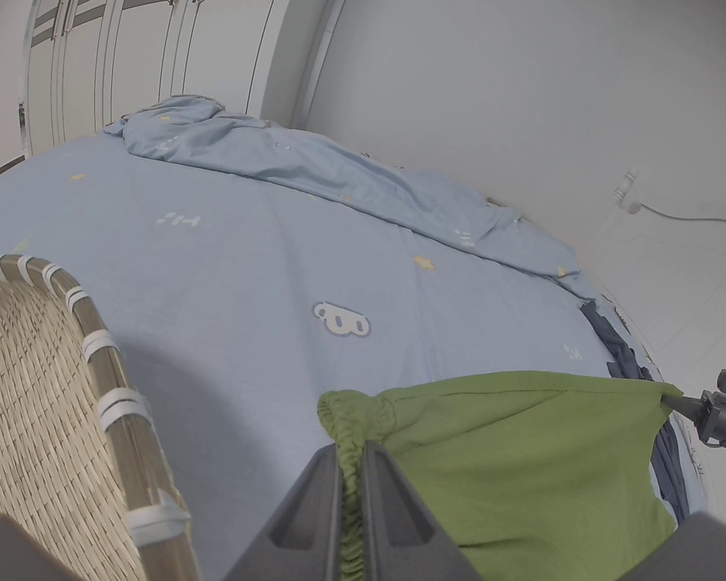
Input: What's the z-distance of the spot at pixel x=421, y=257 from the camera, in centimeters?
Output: 37.0 cm
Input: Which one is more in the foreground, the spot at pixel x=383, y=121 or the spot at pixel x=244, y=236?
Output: The spot at pixel x=244, y=236
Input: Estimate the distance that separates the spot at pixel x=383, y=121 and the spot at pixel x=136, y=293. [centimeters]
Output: 140.3 cm
